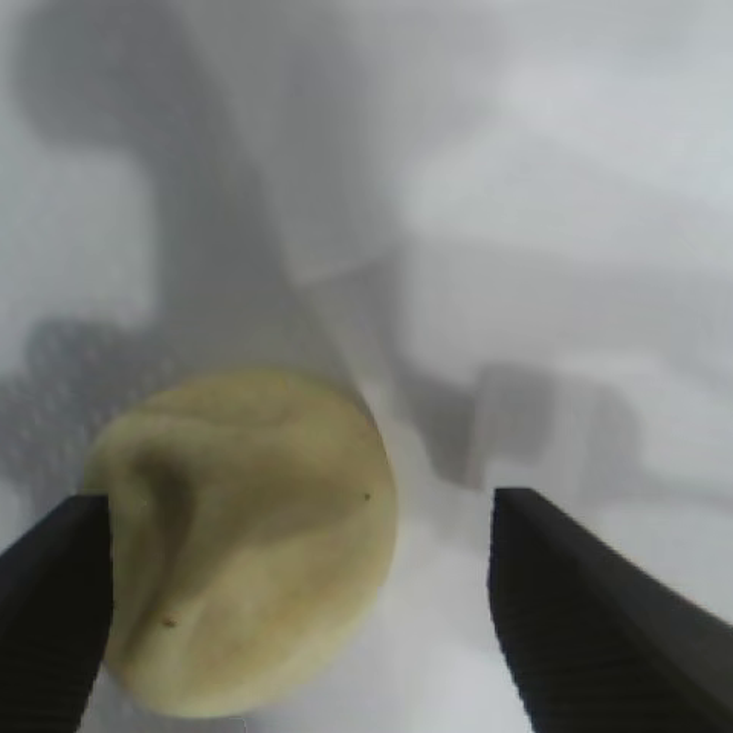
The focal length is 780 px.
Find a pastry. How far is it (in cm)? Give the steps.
Position in the image: (251, 535)
Endpoints: (228, 373), (265, 703)
Size in pixels = √((265 − 228)² + (703 − 373)²) = 332 px
True size ≈ 5.8 cm
Distance = focal length × true size / size in pixels = 780 × 5.8 / 332 = 13.6 cm
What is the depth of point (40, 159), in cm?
17.7
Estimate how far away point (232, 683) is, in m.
0.13
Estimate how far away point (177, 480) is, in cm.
12.8
